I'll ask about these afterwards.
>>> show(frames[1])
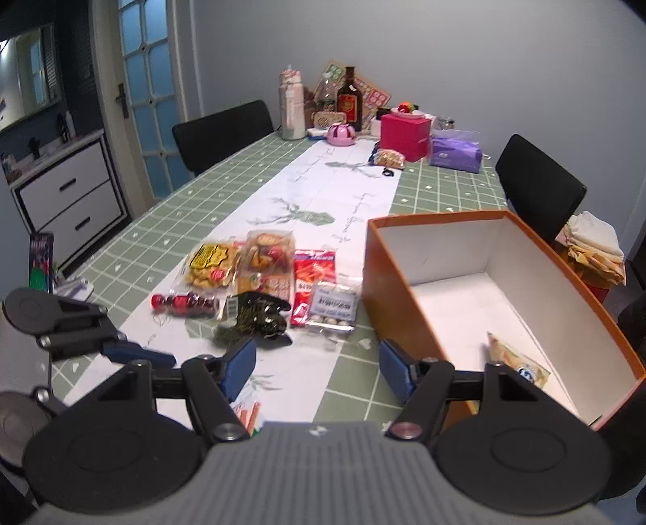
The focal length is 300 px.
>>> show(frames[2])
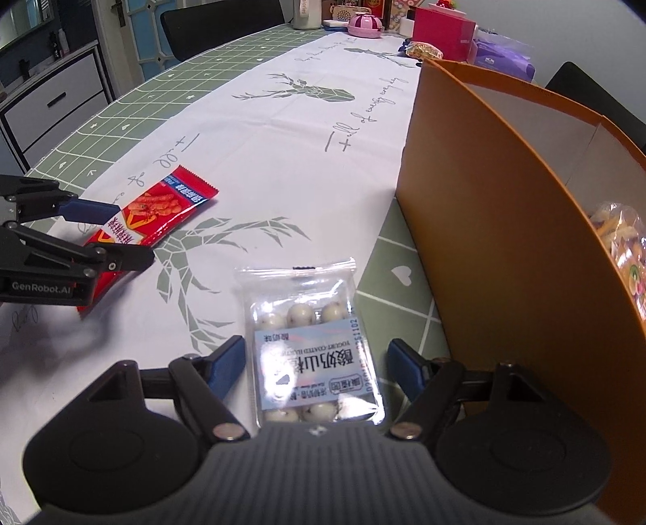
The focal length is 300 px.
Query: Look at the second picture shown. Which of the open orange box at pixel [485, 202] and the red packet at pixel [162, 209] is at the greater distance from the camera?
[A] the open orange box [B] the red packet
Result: B
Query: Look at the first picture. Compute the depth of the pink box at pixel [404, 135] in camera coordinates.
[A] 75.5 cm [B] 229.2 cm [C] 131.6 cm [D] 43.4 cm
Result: A
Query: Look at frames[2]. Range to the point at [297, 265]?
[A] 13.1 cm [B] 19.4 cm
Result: B
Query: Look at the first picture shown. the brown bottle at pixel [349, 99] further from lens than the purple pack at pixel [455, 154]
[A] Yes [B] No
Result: A
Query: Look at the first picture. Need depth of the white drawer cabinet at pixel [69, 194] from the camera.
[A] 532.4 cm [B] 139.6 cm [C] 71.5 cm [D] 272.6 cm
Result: B
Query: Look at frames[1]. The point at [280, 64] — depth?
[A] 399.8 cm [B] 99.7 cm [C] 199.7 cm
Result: B
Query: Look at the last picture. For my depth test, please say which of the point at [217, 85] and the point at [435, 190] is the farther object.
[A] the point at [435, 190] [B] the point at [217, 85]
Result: B
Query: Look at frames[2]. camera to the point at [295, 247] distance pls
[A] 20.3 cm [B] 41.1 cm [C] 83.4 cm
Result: A
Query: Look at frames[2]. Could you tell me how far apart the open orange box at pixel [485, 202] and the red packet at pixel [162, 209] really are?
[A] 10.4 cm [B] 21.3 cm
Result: B
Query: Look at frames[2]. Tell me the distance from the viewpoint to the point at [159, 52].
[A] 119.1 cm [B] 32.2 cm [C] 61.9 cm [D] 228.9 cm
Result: A
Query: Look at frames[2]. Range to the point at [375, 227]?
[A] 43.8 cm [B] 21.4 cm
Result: B
